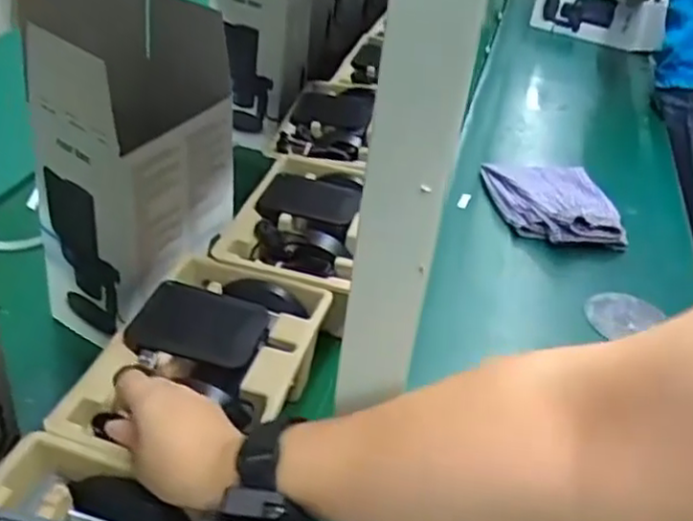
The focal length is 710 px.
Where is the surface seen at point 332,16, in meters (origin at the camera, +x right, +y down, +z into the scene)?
(-0.028, -0.491, 1.425)

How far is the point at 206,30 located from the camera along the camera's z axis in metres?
0.65

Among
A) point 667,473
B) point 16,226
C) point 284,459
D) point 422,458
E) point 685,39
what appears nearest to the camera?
point 667,473

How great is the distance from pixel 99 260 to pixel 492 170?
59.8 centimetres

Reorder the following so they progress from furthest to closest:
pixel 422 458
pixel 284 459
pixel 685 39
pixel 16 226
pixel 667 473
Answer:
1. pixel 685 39
2. pixel 16 226
3. pixel 284 459
4. pixel 422 458
5. pixel 667 473

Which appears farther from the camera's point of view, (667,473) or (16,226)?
(16,226)

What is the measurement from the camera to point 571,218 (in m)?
0.89

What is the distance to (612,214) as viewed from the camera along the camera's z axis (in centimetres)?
93.6

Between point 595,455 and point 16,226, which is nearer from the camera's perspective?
point 595,455

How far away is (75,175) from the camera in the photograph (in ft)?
1.90

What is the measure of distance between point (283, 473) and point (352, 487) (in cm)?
3.9

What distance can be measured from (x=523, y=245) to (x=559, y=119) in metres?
0.44

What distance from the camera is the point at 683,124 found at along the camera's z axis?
1.21 m

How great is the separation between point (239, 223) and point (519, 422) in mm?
454

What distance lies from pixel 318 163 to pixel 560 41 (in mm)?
1061

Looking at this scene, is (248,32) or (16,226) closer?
(16,226)

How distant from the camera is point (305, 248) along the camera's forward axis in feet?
2.27

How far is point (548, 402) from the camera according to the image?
0.30 metres

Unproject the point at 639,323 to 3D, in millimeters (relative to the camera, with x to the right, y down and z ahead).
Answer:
(331, 71, 796)

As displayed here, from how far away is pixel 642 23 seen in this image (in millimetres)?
1541

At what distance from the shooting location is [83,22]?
25.82 inches

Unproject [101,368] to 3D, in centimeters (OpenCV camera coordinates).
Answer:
(-18.5, 8.1, 53.4)

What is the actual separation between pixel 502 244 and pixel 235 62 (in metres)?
0.44
